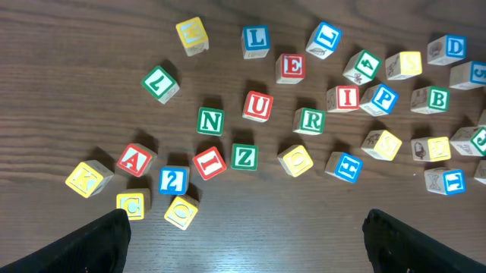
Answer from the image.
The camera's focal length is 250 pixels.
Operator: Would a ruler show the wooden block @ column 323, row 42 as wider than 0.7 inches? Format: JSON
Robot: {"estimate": true}
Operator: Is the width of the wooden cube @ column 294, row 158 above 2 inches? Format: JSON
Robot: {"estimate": false}
